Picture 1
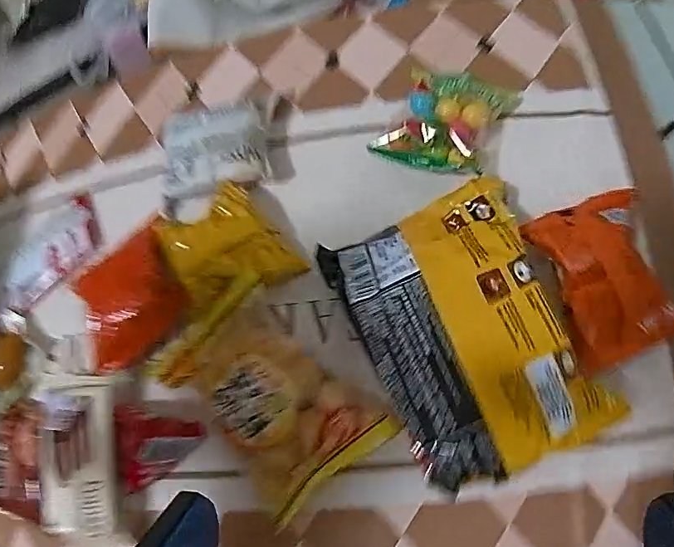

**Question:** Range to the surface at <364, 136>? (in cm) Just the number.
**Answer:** 47.1

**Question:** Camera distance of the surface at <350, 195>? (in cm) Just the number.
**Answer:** 45.2

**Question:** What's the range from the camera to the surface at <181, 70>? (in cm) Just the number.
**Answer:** 54.8

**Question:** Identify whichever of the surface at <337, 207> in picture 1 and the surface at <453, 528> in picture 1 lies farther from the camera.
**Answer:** surface at <337, 207> in picture 1

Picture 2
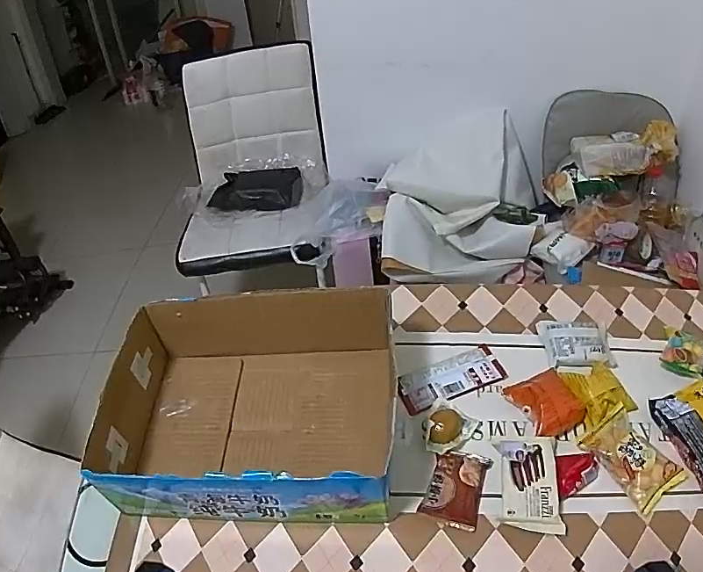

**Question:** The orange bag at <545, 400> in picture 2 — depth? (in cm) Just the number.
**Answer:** 61.1

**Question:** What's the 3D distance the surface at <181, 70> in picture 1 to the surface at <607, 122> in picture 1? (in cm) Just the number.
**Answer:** 46.0

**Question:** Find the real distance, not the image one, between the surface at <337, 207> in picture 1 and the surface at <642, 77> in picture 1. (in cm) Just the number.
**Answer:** 34.9

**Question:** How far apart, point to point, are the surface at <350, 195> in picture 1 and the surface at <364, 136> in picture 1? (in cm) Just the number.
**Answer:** 6.4

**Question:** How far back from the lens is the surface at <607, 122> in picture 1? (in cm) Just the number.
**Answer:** 43.5

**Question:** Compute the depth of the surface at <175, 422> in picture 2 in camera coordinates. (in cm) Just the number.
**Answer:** 65.3

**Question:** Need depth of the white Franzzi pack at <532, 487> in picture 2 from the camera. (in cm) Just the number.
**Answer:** 54.2

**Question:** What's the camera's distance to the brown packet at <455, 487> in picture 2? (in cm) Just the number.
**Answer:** 55.1

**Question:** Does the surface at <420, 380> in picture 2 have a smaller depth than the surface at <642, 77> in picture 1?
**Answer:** No

